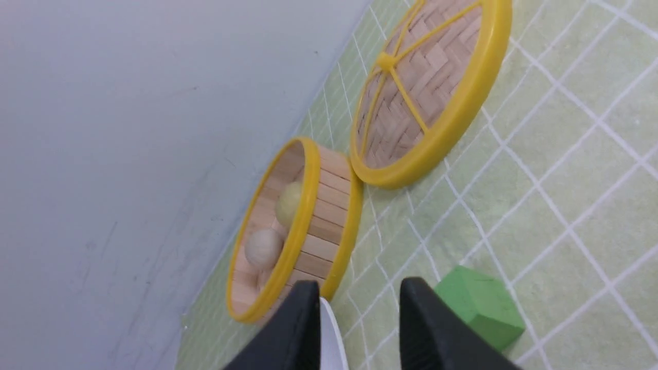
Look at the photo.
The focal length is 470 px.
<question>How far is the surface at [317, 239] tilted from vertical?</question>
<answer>0 degrees</answer>
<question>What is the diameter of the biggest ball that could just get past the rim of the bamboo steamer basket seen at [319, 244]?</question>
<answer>20 centimeters</answer>
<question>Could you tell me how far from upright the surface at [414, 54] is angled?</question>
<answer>78 degrees</answer>
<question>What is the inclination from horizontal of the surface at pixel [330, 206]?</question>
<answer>89 degrees</answer>
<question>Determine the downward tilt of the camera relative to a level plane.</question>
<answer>21 degrees</answer>
